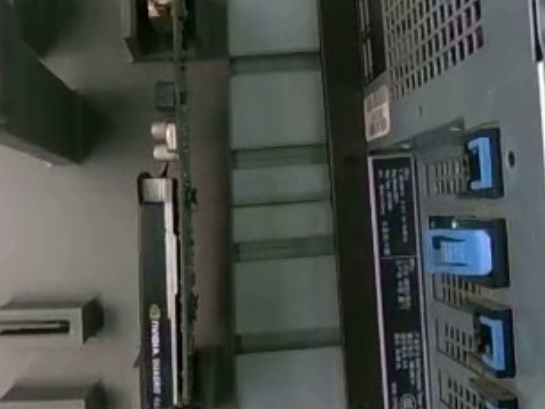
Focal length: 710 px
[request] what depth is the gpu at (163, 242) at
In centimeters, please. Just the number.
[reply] 21.8
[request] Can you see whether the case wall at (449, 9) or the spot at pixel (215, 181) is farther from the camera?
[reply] spot at pixel (215, 181)
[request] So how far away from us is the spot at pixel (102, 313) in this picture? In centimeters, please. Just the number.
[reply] 28.9
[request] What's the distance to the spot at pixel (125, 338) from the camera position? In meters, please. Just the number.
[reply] 0.289
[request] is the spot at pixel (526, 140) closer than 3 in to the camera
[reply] Nope.
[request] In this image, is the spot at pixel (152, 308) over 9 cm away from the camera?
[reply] Yep.
